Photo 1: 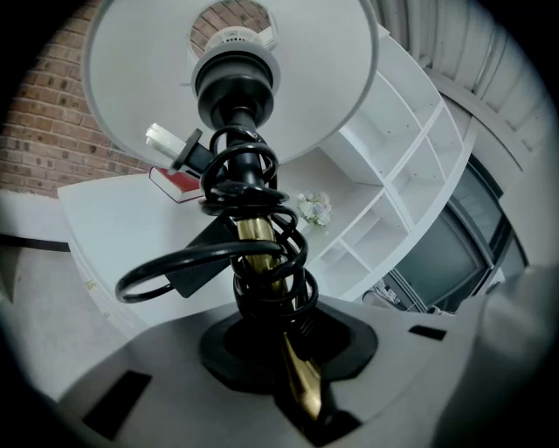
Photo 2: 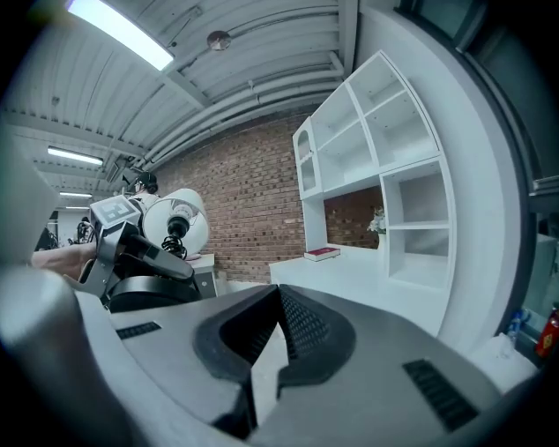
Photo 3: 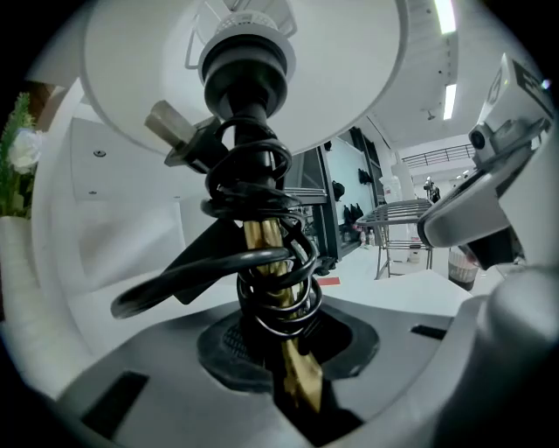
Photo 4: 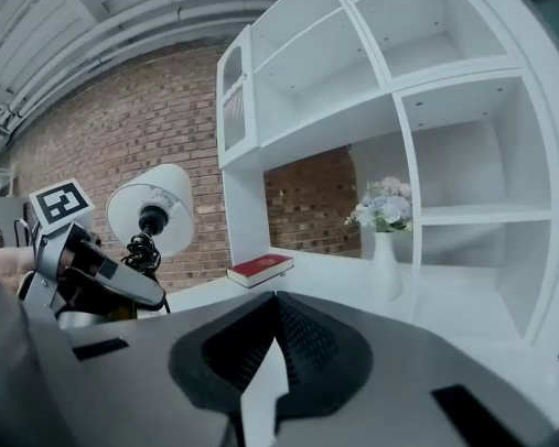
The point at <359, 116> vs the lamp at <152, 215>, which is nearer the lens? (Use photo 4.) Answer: the lamp at <152, 215>
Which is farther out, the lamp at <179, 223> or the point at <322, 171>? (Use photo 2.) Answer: the point at <322, 171>
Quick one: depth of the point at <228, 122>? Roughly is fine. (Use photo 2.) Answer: approx. 151 centimetres
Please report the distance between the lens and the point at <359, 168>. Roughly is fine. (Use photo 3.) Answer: approx. 198 centimetres
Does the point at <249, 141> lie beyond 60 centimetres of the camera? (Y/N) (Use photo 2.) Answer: Y
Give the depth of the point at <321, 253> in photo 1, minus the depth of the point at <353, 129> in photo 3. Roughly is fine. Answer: -162 centimetres
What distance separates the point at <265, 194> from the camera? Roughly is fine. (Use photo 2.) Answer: approx. 149 centimetres
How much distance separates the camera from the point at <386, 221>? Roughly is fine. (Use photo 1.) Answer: approx. 58 centimetres
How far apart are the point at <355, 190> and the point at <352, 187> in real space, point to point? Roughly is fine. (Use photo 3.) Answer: approx. 11 centimetres
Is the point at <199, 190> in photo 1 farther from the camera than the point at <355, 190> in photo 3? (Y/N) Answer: N
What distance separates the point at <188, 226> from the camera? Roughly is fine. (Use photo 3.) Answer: approx. 31 centimetres
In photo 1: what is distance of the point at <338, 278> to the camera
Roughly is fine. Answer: approx. 65 centimetres
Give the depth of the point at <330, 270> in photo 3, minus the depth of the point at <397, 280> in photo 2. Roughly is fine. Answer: 69 centimetres
